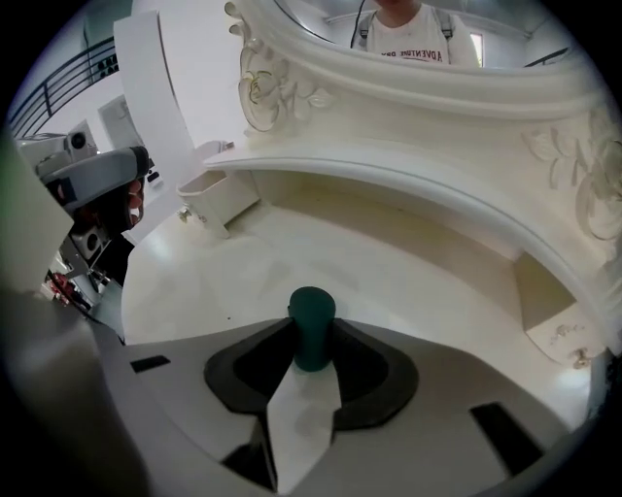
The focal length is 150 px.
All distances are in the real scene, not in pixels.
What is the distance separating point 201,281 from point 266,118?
0.302 m

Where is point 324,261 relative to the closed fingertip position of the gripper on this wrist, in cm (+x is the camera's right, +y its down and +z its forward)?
(1.9, -3.8, 4.9)

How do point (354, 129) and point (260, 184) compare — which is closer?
point (354, 129)

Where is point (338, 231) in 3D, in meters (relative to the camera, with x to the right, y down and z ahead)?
(0.033, -0.020, 0.183)

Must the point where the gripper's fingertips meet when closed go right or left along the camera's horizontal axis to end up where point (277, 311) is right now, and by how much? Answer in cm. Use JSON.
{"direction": "left", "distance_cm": 2.5}

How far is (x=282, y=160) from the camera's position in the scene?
0.414ft

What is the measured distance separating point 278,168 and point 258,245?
0.098m

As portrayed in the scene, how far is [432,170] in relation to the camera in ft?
0.271

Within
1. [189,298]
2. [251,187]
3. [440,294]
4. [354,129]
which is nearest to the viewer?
[440,294]

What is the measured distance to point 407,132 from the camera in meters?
0.129

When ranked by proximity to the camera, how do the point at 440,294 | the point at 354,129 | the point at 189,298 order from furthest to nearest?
the point at 354,129, the point at 189,298, the point at 440,294

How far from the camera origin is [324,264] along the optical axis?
0.502ft

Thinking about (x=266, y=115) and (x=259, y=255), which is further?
(x=266, y=115)

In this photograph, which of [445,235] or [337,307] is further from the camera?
[445,235]

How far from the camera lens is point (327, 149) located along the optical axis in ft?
0.438

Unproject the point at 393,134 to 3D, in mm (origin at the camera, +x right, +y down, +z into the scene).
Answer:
(99, -139, 141)

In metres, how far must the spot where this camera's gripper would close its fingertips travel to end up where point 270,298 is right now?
0.043

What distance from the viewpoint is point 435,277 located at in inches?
4.89

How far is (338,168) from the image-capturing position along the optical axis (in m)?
0.102

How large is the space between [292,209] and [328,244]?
9.5 cm

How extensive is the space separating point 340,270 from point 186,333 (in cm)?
17.7

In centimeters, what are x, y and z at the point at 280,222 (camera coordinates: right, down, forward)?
(-4.7, -3.6, 20.9)

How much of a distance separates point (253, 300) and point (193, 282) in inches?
3.78

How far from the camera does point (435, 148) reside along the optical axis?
0.119m

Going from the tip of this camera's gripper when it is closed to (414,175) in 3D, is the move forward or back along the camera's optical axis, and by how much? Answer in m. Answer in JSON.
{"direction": "back", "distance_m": 0.030}

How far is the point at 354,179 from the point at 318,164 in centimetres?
3.2

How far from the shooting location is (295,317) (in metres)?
0.102
